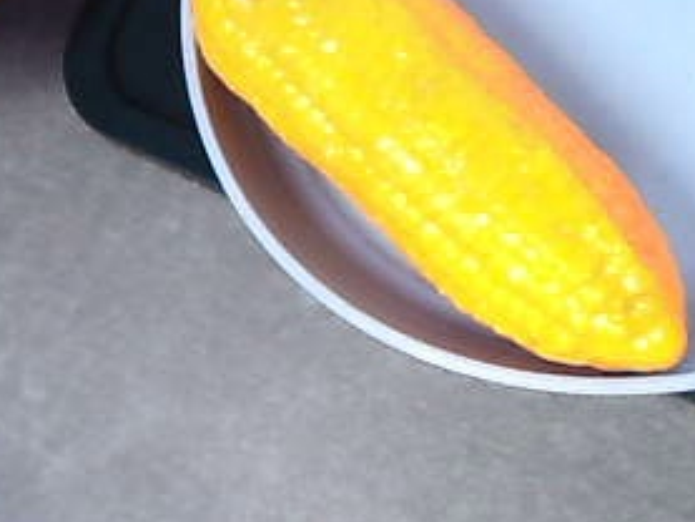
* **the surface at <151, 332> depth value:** 288 mm.
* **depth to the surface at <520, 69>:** 250 mm.
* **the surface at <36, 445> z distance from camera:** 289 mm.
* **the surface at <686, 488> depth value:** 247 mm.
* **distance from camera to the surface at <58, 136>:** 310 mm.
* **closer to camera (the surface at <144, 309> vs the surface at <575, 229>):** The surface at <575, 229>.
